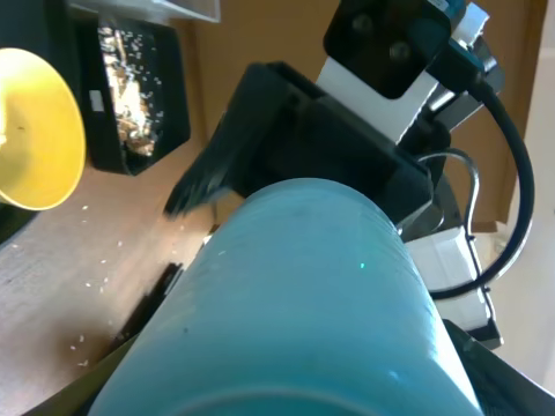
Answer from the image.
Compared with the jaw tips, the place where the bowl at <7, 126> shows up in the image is higher.
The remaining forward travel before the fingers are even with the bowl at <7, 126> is 24.3 centimeters.
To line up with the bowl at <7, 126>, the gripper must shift left.
